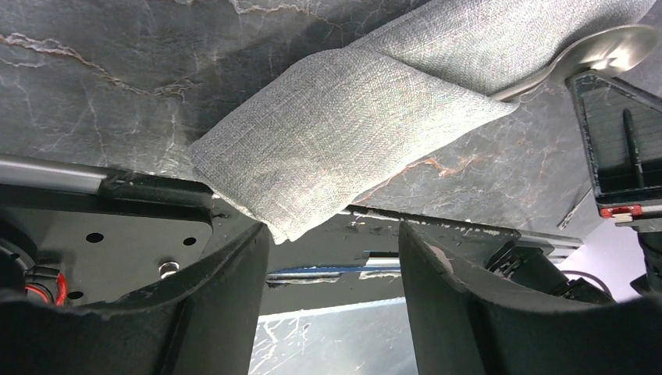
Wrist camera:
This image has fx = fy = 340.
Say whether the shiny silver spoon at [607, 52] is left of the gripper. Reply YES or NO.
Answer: NO
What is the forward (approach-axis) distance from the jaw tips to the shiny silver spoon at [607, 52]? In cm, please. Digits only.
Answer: 9.6
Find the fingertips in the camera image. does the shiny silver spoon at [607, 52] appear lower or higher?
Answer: higher
